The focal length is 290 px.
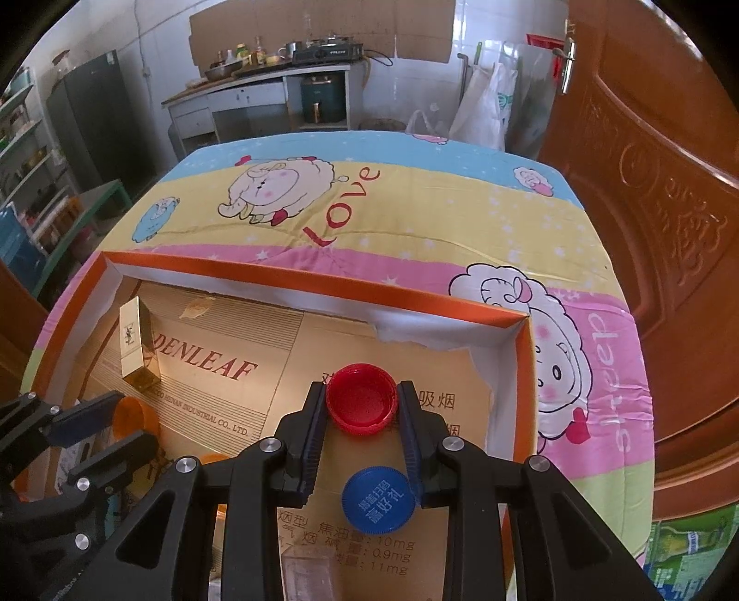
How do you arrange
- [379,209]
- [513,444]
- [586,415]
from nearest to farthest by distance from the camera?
[513,444]
[586,415]
[379,209]

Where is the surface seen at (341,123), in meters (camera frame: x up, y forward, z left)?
(1.036, 1.272, 0.123)

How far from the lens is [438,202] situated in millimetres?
215

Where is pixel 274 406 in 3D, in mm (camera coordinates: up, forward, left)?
(-42, 124, 42)

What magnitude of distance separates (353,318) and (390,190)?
0.134m

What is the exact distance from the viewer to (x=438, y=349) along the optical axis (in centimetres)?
13.7

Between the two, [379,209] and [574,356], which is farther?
[379,209]

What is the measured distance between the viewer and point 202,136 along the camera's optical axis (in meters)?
1.345

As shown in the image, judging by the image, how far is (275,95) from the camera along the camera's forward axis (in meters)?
1.100

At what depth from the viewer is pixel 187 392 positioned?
0.127m

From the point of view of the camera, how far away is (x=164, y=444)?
0.361 feet

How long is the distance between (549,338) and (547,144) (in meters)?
0.815

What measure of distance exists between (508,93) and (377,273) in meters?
1.243

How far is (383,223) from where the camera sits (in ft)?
0.651

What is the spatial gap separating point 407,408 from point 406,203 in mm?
168

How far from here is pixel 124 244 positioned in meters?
0.209

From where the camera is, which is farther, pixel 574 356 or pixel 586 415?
pixel 574 356

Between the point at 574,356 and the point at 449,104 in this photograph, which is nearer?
the point at 574,356

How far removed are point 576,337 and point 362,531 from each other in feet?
0.535

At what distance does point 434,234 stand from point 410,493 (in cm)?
16.3

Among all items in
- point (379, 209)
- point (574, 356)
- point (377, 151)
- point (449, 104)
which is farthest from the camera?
point (449, 104)

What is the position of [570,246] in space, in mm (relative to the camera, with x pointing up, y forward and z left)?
(60, 192, -175)

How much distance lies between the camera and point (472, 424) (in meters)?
0.117
